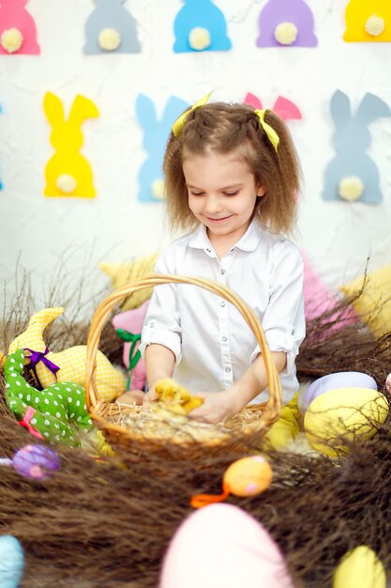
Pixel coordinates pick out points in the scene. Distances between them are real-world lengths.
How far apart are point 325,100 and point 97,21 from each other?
765 millimetres

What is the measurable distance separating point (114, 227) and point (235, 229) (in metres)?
1.02

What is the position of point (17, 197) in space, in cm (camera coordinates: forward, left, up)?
(265, 61, 33)

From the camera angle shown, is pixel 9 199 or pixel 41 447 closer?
pixel 41 447

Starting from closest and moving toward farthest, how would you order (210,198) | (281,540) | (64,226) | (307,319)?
(281,540), (210,198), (307,319), (64,226)

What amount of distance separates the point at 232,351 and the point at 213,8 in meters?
1.20

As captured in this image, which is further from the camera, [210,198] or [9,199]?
[9,199]

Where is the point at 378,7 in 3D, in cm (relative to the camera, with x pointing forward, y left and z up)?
(226, -53, 84)

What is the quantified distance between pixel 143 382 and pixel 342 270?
2.82ft

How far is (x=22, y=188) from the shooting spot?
2.63 meters

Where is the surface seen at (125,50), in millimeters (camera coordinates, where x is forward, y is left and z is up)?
(2459, 223, 773)

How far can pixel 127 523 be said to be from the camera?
120cm

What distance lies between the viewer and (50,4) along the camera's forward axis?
2.48m

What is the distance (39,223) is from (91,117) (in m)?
0.40

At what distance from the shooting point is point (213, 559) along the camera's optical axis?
107cm

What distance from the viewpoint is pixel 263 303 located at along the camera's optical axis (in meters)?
1.64

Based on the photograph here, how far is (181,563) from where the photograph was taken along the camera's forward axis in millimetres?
1090

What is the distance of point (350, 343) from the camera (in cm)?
205

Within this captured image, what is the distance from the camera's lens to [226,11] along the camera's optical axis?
7.77 feet

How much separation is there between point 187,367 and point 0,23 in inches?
56.5

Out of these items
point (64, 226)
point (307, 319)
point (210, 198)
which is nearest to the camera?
point (210, 198)

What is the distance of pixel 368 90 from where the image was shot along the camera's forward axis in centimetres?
234

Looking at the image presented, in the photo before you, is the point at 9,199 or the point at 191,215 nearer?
the point at 191,215
